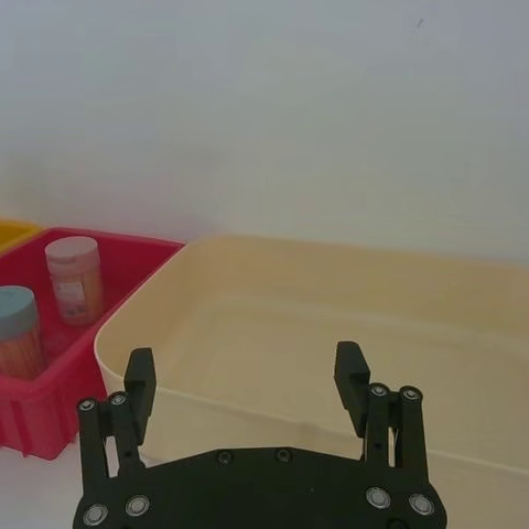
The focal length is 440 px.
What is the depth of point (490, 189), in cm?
37.0
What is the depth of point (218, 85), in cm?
41.1
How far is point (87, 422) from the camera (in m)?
0.141
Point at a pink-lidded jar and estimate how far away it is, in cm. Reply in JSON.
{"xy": [73, 256], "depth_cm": 40.8}
